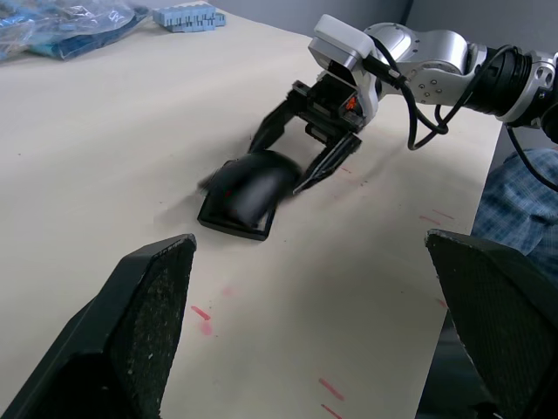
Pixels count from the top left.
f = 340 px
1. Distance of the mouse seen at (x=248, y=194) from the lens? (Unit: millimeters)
276 millimeters
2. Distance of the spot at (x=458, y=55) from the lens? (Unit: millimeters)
323 millimeters
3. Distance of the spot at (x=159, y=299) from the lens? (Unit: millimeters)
73 millimeters
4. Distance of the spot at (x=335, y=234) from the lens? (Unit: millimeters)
296 millimeters
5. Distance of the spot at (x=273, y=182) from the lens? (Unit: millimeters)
293 millimeters
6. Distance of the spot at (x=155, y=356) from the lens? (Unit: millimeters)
71 millimeters
